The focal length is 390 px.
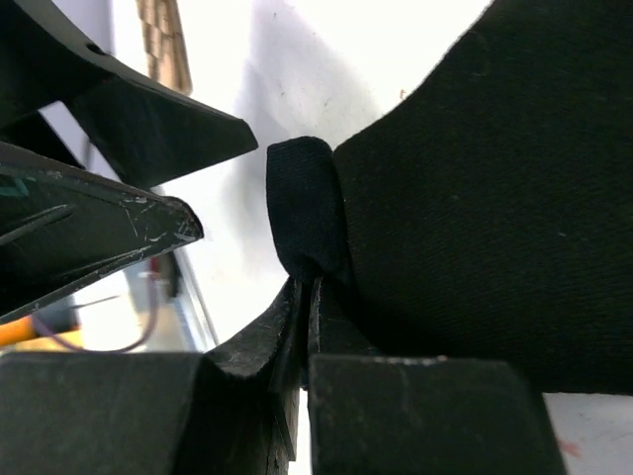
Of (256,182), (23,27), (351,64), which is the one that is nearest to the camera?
(351,64)

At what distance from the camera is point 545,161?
0.083 meters

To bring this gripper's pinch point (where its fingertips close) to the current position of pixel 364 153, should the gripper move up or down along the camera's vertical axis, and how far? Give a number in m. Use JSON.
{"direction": "up", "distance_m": 0.046}

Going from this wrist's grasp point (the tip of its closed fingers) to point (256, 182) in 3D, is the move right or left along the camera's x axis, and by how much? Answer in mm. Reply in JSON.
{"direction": "left", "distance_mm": 33}

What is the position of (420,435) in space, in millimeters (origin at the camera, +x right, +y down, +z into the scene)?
(7, 15, 30)

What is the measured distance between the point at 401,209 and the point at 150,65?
309 mm

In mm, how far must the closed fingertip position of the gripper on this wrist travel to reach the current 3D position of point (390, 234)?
41

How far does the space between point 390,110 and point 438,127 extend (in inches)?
0.76

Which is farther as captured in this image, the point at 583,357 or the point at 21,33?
the point at 21,33

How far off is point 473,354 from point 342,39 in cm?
11.2

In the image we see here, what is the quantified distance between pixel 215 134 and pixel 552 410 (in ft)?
0.522

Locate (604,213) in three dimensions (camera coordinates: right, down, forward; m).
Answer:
(0.055, -0.004, 0.075)

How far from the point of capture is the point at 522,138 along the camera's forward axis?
0.086m

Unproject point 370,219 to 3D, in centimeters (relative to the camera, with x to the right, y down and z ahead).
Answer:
(1.5, -0.5, 13.0)

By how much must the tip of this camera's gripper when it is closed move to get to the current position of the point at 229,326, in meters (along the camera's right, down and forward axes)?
(-0.070, 0.053, 0.159)

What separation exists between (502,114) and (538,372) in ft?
0.203

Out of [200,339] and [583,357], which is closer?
[583,357]

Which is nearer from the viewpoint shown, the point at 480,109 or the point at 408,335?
the point at 480,109

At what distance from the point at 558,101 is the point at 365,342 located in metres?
0.064

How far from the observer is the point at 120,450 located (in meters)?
0.029

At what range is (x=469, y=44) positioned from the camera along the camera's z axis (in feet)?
0.308

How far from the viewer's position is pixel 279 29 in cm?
17.0

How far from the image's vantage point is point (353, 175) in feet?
0.438

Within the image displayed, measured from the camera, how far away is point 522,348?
9.4 cm

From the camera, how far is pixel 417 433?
30mm

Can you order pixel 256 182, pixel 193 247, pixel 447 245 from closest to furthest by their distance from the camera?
1. pixel 447 245
2. pixel 256 182
3. pixel 193 247

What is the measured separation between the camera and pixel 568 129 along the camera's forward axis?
0.078 meters
